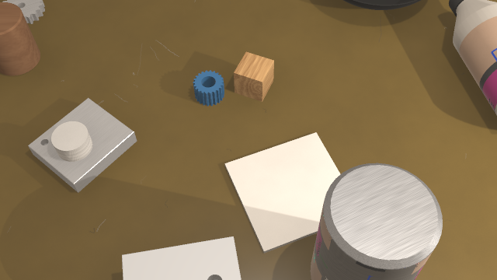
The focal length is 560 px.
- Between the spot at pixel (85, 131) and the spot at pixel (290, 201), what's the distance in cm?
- 18.5 cm
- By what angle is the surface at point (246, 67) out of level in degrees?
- 0°
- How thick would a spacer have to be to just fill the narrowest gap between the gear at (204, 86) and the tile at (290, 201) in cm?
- 6.8 cm
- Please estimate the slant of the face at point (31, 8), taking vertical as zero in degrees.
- 89°
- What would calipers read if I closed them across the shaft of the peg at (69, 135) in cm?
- 3.1 cm
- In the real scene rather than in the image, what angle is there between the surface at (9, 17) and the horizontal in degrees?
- 0°
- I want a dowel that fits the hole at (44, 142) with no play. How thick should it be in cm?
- 0.7 cm
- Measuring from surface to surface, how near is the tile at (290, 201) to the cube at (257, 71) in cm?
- 5.4 cm
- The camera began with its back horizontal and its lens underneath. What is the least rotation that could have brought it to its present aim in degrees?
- 35°
